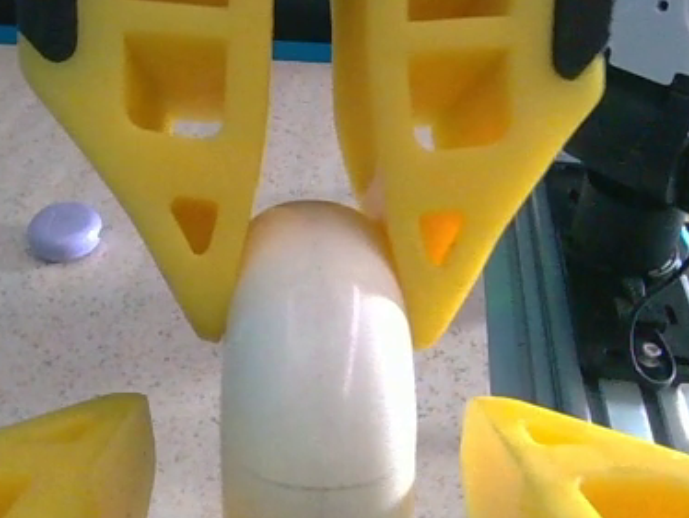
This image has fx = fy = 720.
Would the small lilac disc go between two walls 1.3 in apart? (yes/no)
no
